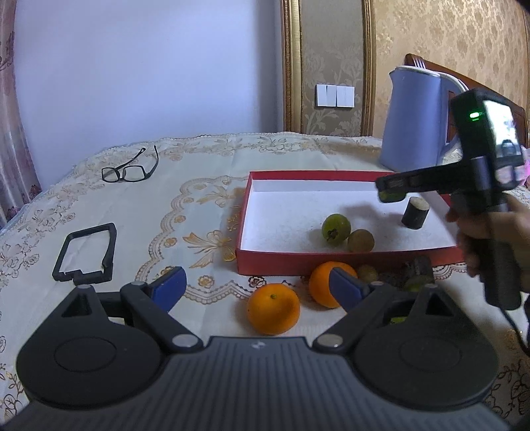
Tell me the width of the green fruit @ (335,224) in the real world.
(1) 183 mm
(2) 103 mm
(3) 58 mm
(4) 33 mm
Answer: 4
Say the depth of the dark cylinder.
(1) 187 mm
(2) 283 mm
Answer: 2
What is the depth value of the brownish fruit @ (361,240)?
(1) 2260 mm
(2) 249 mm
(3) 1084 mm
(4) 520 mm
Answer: 2
